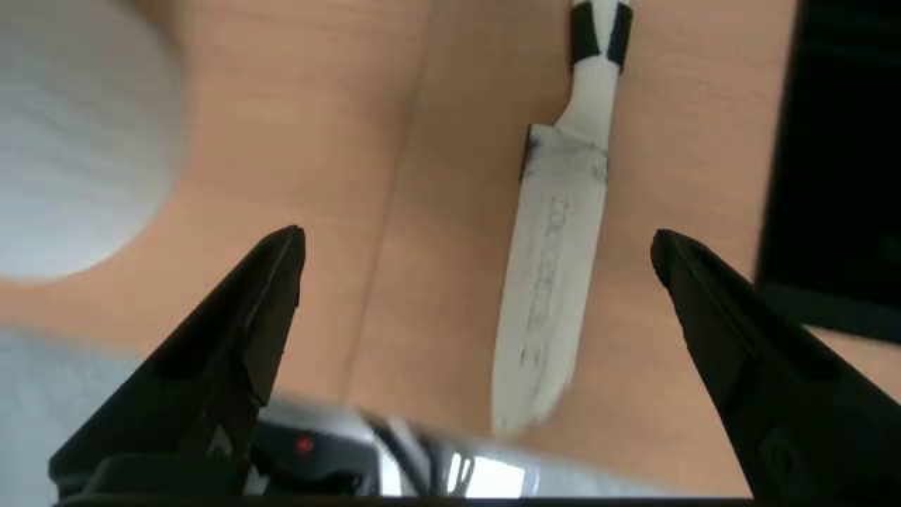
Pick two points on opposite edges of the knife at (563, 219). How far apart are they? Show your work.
True size ≈ 4.2 cm
Endpoints: (518, 212), (600, 225)
Size in the image = √((600 − 518)² + (225 − 212)²) = 83 px
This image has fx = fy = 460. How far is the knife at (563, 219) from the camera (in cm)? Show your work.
Distance = focal length × true size ÷ size in the image = 460 × 4.2 ÷ 83 = 23.3 cm
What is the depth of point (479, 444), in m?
0.226
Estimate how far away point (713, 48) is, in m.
0.250
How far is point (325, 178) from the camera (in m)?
0.250
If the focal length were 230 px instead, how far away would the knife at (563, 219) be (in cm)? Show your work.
Distance = focal length × true size ÷ size in the image = 230 × 4.2 ÷ 83 = 11.6 cm
